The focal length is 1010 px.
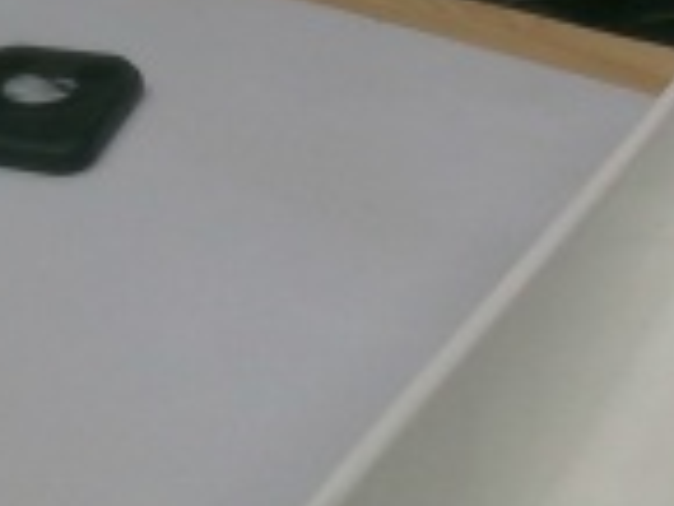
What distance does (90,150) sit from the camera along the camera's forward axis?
0.352m

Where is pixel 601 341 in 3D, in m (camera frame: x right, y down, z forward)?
(0.056, 0.019, 0.233)

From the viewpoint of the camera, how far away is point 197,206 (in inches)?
13.29

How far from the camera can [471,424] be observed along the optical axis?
0.518ft

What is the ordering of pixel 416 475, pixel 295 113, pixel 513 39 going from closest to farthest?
1. pixel 416 475
2. pixel 295 113
3. pixel 513 39

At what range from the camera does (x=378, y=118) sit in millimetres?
396

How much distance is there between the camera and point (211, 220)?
1.087 feet

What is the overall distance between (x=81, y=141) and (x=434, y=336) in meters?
0.145

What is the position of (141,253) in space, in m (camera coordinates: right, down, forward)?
(-0.062, 0.000, 0.314)

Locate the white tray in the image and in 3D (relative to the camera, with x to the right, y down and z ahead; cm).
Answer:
(490, 471), at (2.5, 3.8, 18.0)

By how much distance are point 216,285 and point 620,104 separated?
19.7cm

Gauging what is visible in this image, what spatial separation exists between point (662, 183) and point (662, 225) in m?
0.021

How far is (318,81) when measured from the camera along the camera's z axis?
419 mm

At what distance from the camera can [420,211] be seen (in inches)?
13.58

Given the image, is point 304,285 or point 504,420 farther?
point 304,285

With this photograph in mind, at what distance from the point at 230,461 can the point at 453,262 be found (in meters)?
0.108

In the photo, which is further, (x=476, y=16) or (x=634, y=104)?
(x=476, y=16)

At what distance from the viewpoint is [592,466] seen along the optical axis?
252mm
